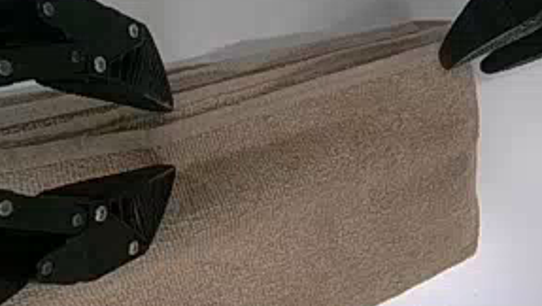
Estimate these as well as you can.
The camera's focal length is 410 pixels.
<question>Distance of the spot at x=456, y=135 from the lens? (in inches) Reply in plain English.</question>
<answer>The z-distance from the camera to the spot at x=456, y=135 is 10.1 inches.</answer>
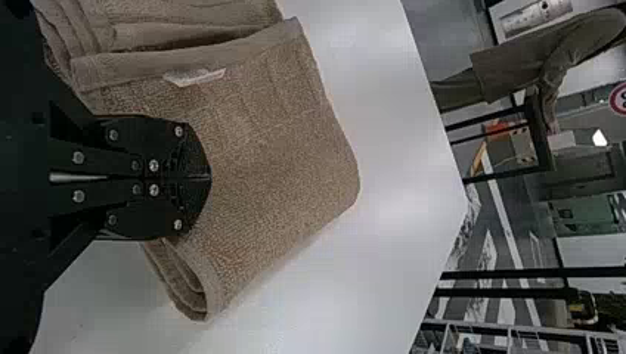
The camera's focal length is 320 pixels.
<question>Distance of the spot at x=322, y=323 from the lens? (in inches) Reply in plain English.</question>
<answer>The z-distance from the camera to the spot at x=322, y=323 is 11.3 inches.</answer>
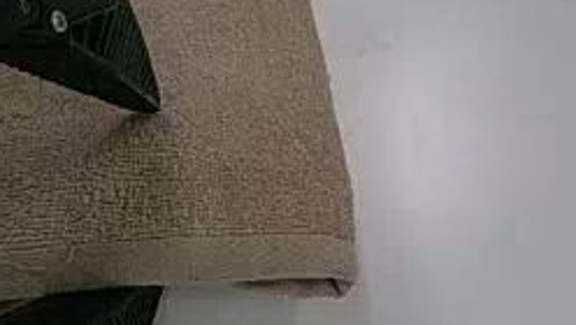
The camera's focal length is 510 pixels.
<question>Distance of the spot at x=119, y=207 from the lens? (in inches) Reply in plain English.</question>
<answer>The z-distance from the camera to the spot at x=119, y=207 is 6.8 inches.</answer>
